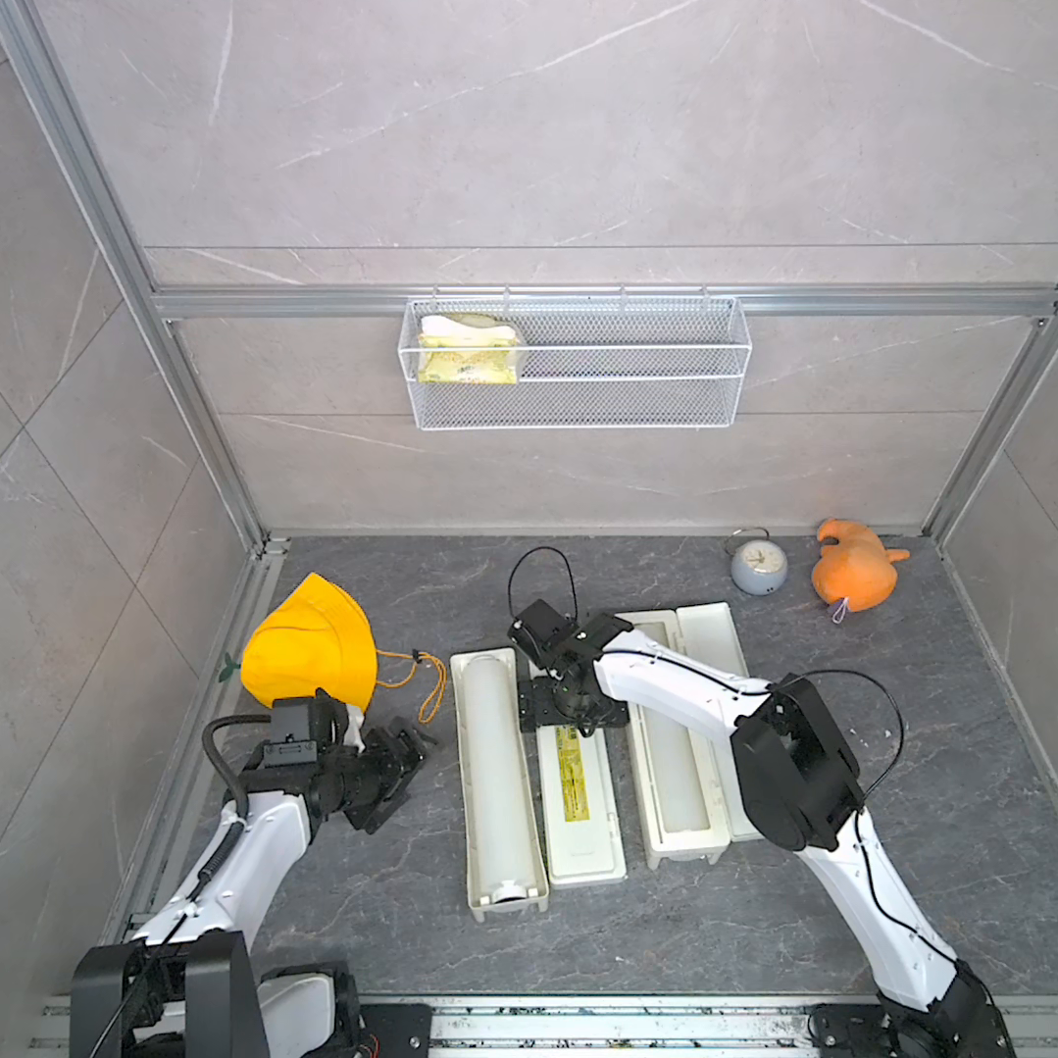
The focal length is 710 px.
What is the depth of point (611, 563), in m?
1.195
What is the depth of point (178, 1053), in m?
0.430
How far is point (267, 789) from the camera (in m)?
0.609
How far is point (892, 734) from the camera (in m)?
0.988
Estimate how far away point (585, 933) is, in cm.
82.6
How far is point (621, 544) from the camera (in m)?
1.218
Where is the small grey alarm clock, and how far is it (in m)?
(758, 565), 1.132 m
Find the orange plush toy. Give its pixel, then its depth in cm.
(857, 570), 107.7 cm
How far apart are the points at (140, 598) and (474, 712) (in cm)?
46.9
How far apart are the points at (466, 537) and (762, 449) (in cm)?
50.9
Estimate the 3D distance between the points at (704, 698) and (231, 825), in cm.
40.0
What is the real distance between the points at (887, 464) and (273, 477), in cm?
100.8
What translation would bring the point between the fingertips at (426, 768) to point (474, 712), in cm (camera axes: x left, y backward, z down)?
-5.1, -7.1, -5.7
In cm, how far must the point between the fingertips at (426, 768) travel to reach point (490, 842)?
12.1
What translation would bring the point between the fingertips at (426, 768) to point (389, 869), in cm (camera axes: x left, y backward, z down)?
4.4, 0.3, 12.3
